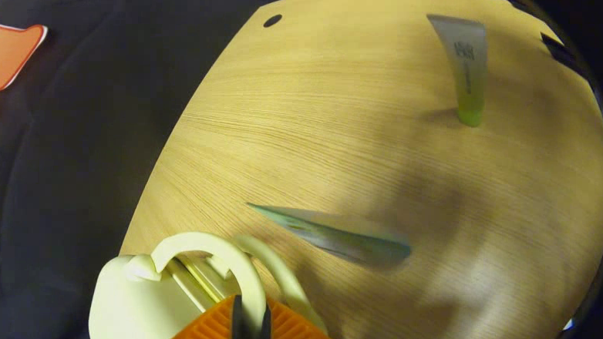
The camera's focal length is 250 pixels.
Given pixel [82, 144] and pixel [213, 329], the farther one from the lens is pixel [82, 144].
Of pixel [97, 118] and pixel [58, 82], nearest the camera position is pixel [58, 82].
From the lens, pixel [292, 41] is about 14.6 inches away.
From pixel [213, 329] to pixel [292, 41] it is 17.3 inches.
Going straight from pixel [82, 144] to pixel [58, 82] covers 6.8 inches.
The distance from the camera to pixel [209, 127] is 16.2 inches.
Relative to the camera, pixel [122, 126] sits at a depth of 16.4 inches.
